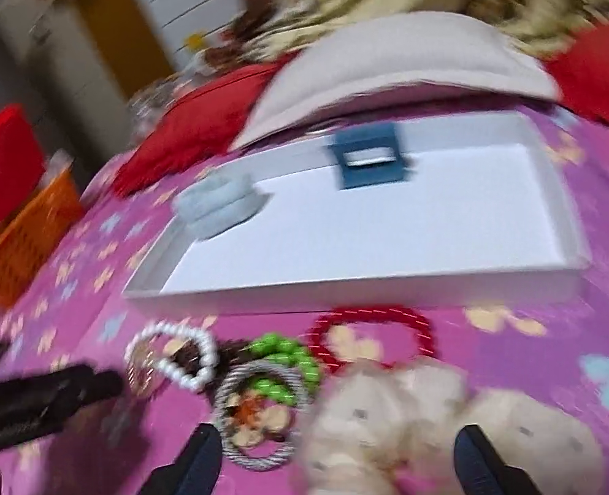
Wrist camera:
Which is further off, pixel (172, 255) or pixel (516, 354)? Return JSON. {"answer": "pixel (172, 255)"}
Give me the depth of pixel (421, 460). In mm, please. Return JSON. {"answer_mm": 126}
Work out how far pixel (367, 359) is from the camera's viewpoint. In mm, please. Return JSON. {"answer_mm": 198}
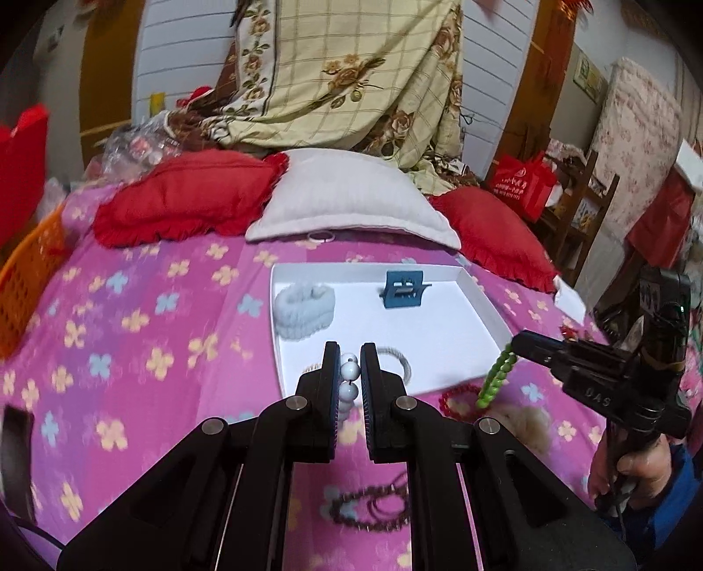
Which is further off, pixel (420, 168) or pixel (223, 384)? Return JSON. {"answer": "pixel (420, 168)"}
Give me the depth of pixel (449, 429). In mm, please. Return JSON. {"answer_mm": 66}
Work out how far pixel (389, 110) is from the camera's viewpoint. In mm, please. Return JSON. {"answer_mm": 846}
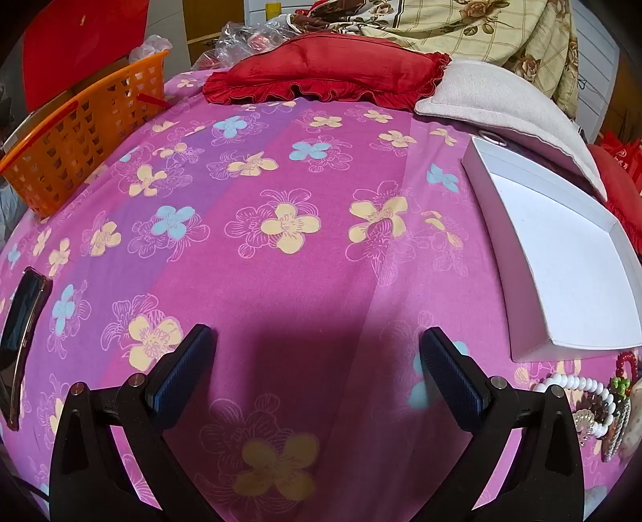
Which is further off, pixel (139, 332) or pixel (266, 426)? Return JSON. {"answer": "pixel (139, 332)"}
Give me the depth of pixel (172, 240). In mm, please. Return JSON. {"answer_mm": 149}
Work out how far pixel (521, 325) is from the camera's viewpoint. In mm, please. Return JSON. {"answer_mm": 101}
